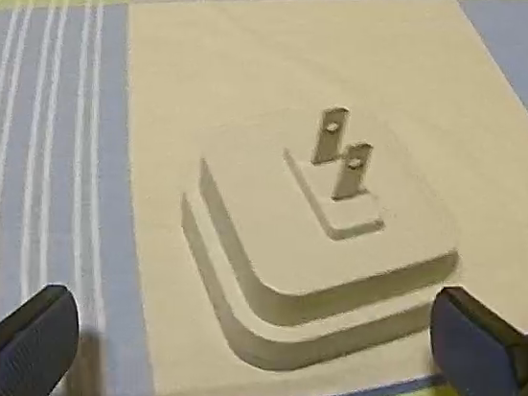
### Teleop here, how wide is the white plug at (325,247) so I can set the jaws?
6.3 cm.

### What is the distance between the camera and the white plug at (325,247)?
16.5 cm.

